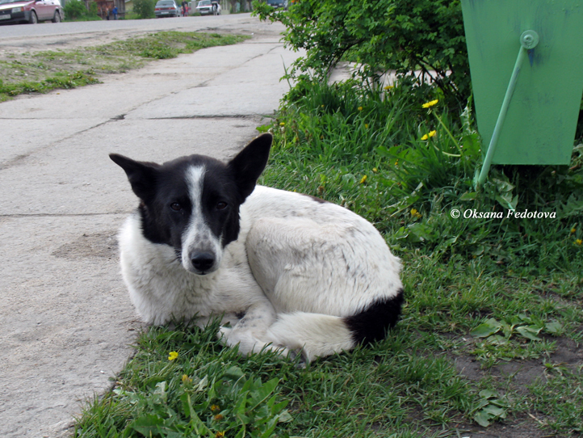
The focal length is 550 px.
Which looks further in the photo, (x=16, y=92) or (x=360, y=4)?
(x=16, y=92)

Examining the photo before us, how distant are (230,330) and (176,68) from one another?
33.1ft

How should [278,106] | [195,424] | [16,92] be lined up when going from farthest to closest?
[16,92], [278,106], [195,424]

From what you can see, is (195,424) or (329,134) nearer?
(195,424)

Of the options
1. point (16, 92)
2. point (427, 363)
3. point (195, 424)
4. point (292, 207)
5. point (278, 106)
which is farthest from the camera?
point (16, 92)

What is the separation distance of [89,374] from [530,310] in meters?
2.18

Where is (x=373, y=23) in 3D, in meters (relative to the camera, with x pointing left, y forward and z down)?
(-0.65, 4.37, -1.55)

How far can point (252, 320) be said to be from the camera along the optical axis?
2.64 meters

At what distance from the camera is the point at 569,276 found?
3207 mm

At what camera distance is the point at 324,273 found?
266 cm

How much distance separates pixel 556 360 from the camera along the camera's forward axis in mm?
2563

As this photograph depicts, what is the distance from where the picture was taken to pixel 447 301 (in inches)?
116

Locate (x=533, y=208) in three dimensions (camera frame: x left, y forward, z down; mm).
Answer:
(-1594, 3663, -72)

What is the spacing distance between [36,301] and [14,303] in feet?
0.33

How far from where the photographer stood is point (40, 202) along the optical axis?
418 cm

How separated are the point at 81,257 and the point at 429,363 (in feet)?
6.92

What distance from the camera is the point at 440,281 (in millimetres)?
3162

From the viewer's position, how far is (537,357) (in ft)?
8.44

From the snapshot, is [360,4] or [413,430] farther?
[360,4]

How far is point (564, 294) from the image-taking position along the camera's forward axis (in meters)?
3.07

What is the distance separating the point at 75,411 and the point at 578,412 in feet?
6.27

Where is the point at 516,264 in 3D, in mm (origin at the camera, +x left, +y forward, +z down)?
(-1353, 3346, 274)

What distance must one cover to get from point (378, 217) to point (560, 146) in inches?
47.3
